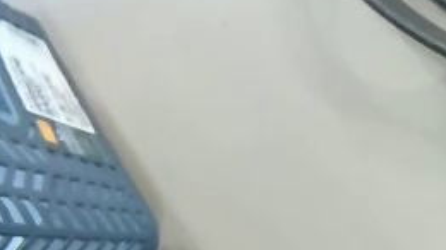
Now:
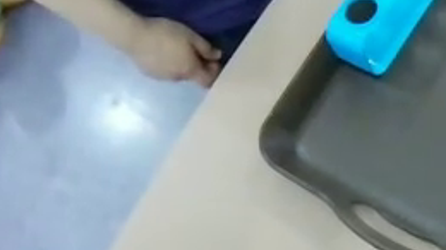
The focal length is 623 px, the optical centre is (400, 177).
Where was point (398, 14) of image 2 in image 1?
out of view
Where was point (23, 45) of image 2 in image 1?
out of view
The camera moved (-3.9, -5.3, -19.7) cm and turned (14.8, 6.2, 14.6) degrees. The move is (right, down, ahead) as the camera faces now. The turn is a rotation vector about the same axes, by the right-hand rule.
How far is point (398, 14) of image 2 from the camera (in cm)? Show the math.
Match in image 1: out of view, so can't triangulate
Depth: about 50.7 cm
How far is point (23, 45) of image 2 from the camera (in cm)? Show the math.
Match in image 1: out of view, so can't triangulate
Depth: about 190.7 cm
